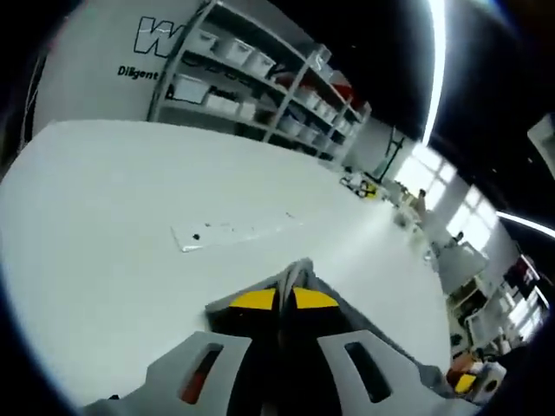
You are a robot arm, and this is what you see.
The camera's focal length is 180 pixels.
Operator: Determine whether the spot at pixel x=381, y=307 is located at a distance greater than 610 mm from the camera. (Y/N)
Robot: N
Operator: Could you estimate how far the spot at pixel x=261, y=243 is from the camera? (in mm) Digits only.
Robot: 300
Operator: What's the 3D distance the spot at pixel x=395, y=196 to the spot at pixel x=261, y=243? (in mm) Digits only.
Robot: 2861
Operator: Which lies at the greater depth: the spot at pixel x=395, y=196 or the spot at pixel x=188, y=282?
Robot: spot at pixel x=395, y=196
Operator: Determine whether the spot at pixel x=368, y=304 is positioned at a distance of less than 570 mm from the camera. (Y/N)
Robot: Y
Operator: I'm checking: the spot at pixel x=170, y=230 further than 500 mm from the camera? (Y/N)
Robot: N
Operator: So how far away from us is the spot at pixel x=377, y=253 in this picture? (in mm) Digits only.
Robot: 478
